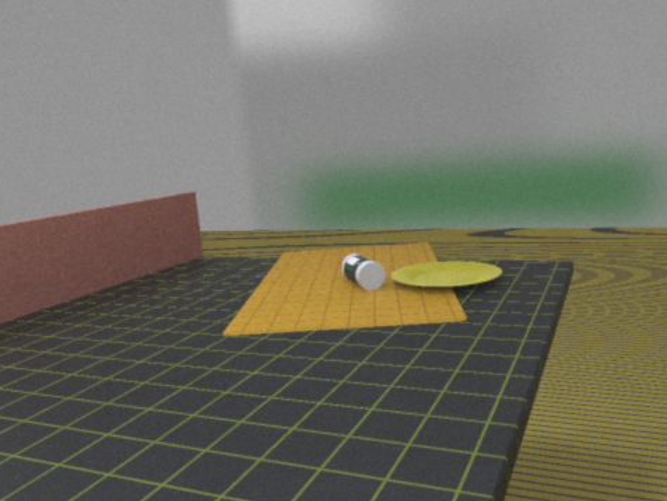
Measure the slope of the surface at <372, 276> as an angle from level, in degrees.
90°
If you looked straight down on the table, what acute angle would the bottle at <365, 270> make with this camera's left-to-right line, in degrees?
72°
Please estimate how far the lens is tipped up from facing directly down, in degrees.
80°
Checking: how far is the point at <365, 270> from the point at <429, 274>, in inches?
6 inches
